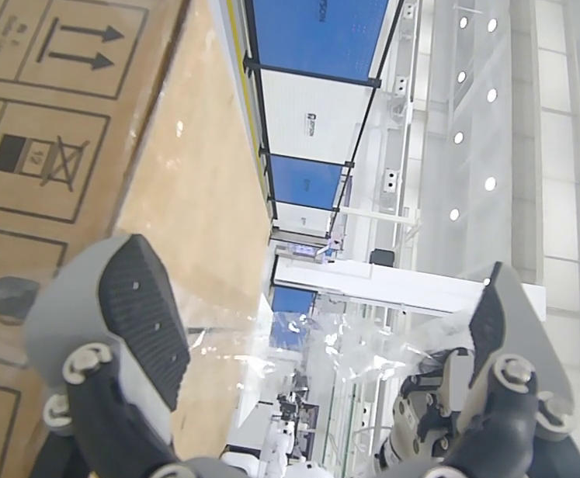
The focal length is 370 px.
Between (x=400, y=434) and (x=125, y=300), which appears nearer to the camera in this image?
(x=125, y=300)

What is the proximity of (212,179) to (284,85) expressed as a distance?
3.38 meters

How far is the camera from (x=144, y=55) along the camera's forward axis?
11.4cm

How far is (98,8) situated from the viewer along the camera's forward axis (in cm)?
11.7

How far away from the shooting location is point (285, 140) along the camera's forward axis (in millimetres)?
4137

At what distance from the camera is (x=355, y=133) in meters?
3.73

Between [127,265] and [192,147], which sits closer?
[127,265]

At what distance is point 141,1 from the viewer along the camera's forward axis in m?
0.12

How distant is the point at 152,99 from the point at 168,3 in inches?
1.29

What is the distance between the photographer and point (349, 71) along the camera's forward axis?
2986mm

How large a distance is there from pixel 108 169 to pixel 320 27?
9.734 ft

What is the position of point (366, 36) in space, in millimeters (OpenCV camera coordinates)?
(548, -1453, 2647)

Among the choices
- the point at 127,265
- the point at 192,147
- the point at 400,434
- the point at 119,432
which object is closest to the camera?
the point at 119,432

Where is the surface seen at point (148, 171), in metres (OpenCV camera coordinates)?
(-0.043, -0.021, 0.115)

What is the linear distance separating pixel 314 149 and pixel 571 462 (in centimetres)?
422.9

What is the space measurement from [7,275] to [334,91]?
11.283ft

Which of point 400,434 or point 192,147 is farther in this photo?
point 400,434

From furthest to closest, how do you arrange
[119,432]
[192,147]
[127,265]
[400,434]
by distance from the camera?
[400,434] > [192,147] > [127,265] > [119,432]

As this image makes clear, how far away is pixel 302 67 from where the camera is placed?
3.04 m

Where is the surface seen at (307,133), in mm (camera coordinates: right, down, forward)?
(190, -1106, 3899)

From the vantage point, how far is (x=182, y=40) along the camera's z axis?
12.1 cm

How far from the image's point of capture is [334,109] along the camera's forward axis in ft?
11.36

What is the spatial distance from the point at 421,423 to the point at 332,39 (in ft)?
9.60
